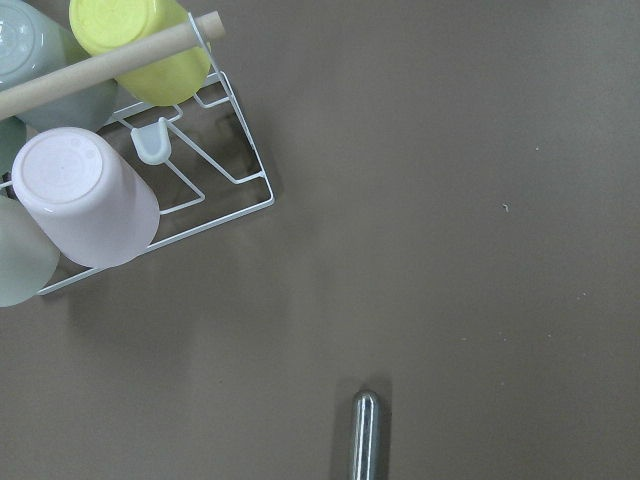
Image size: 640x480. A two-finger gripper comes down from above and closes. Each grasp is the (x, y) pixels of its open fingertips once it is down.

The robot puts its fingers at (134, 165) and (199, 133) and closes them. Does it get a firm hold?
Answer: Yes

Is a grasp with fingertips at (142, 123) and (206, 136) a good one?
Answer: Yes

